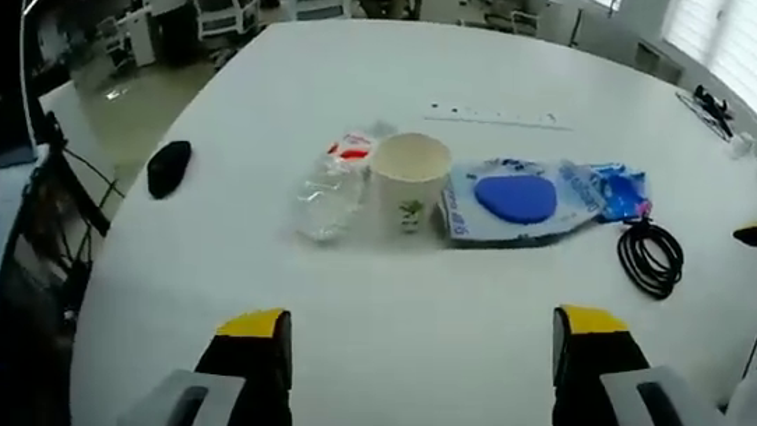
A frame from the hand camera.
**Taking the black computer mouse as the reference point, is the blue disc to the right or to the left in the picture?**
right

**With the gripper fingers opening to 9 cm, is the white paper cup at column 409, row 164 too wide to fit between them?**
no

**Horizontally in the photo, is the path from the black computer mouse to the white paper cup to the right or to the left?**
right

